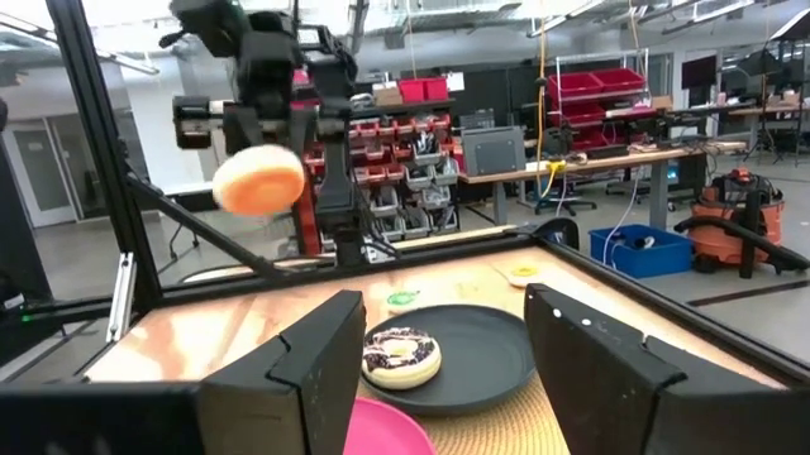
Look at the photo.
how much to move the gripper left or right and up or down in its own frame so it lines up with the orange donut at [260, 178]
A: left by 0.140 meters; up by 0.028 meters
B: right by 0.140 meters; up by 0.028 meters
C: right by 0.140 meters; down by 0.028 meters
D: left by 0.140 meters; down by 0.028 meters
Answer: D: left by 0.140 meters; down by 0.028 meters
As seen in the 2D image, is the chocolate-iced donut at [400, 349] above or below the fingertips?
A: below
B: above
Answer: A: below
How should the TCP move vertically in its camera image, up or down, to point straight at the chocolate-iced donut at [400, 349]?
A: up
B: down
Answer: B: down
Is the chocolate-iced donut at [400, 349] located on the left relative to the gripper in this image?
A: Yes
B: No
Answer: A: Yes
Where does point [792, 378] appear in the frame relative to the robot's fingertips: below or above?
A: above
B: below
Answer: B: below
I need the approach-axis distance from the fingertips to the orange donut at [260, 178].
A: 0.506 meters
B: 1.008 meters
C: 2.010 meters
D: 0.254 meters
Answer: D: 0.254 meters
